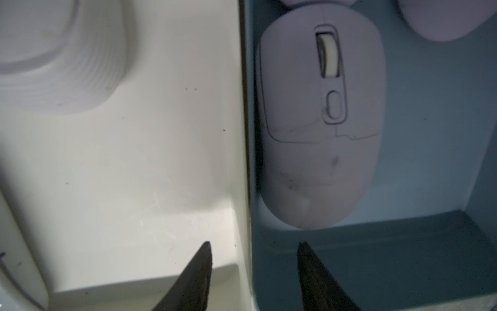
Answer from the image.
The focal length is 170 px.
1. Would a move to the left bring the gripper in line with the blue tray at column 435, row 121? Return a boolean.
false
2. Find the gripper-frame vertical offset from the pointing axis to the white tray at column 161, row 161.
up by 38 millimeters
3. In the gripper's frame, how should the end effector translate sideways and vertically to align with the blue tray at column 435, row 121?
right by 123 millimeters / up by 54 millimeters
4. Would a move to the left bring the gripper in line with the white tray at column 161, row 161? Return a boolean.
true
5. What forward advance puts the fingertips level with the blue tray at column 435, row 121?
52 millimeters
